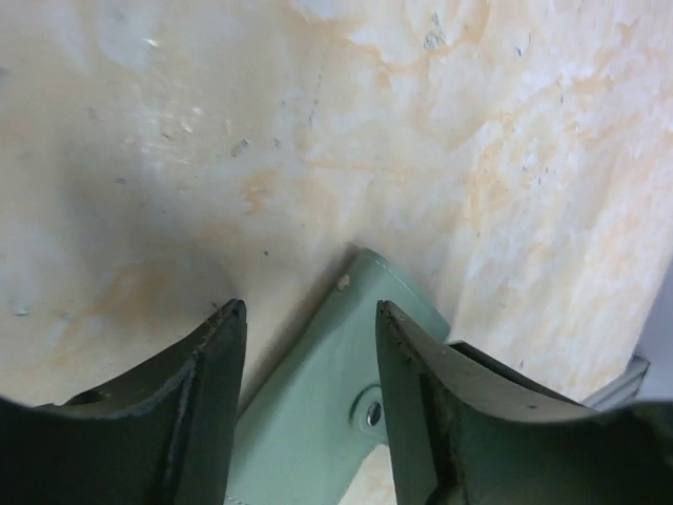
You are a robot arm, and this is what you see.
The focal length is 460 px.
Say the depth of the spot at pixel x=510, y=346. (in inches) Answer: approx. 12.0 in
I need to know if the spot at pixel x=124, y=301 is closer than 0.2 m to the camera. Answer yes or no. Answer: yes
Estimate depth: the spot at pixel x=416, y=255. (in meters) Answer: approx. 0.205 m
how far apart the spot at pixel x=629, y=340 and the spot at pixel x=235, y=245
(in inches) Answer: approx. 19.9 in
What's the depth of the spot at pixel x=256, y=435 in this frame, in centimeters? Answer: approx. 15.9 cm
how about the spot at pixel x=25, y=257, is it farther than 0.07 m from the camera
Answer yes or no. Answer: yes
